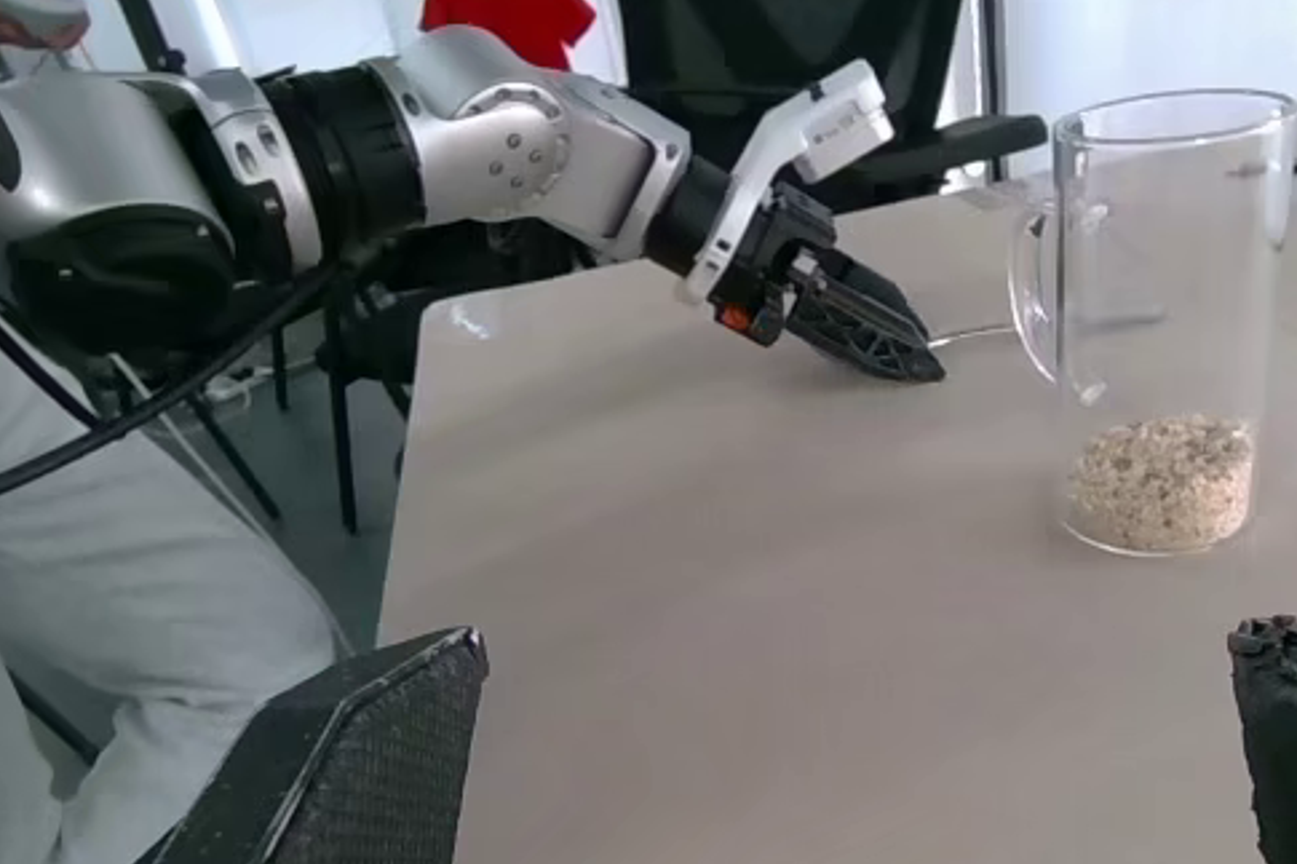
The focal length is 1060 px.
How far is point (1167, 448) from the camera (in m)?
0.305
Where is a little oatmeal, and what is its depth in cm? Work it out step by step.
Pixel: (1161, 482)
Edge pixels: (1065, 484), (1250, 484)
Apparent span = 1250 − 1065 = 185 px
Physical span ≈ 5.3 cm
Depth = focal length × physical span ÷ apparent span = 1060 × 5.3 ÷ 185 = 30.4 cm
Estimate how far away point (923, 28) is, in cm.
101.6
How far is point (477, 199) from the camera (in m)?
0.382
